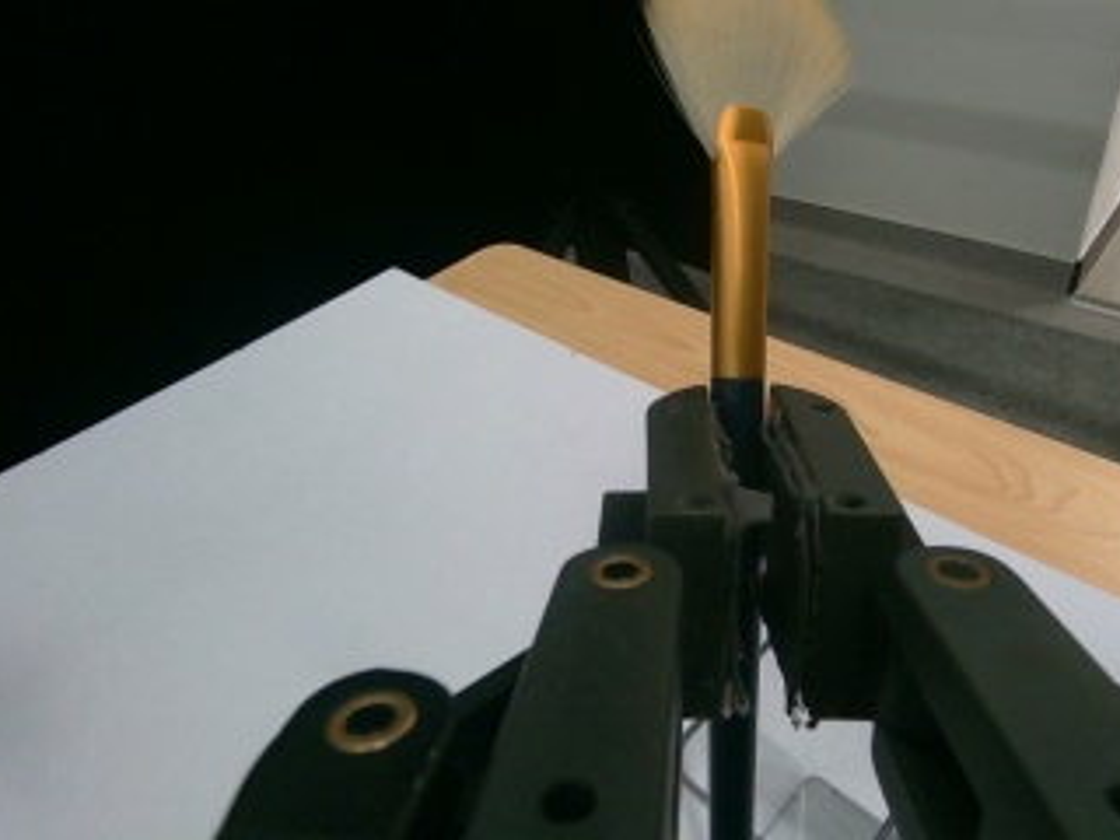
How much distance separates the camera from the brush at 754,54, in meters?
0.097 m or so.
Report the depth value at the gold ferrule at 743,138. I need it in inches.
It's 3.8 in away.
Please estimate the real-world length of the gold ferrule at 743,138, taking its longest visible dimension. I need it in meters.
Around 0.034 m long.
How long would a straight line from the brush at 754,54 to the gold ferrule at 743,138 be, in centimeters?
Roughly 1.1 cm.
